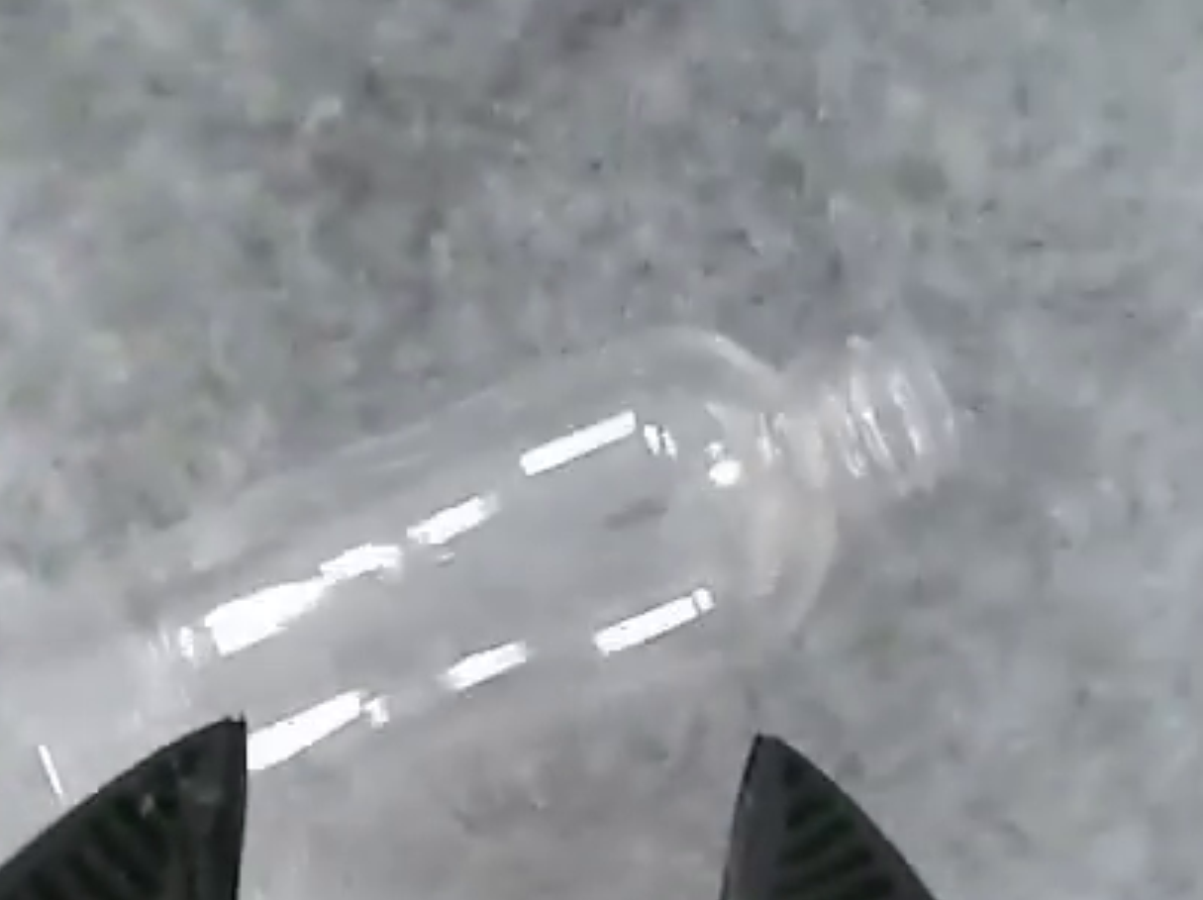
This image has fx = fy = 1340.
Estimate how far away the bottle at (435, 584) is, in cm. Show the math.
True size ≈ 14.0 cm
Edge pixels: (17, 724), (952, 412)
Apparent size = √((952 - 17)² + (724 - 412)²) = 986 px
Distance from the camera = focal length · true size / apparent size = 1340 · 14.0 / 986 = 19.0 cm
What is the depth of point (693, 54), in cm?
16.5
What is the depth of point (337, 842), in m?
0.204
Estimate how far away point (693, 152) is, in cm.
16.9
